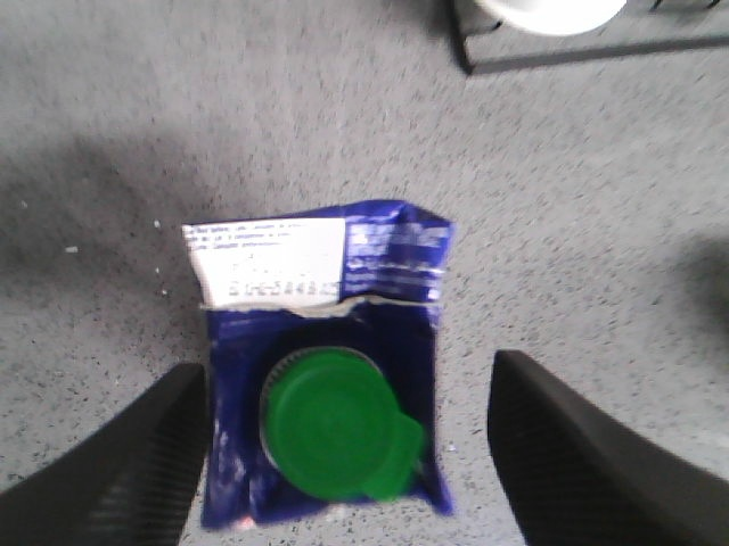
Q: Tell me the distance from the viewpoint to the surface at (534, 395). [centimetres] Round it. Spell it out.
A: Nine centimetres.
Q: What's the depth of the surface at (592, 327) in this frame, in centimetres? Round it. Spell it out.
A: Thirty-four centimetres.
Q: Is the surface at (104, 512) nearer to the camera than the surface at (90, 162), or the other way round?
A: The surface at (104, 512).
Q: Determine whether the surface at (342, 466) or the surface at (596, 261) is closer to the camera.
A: The surface at (342, 466).
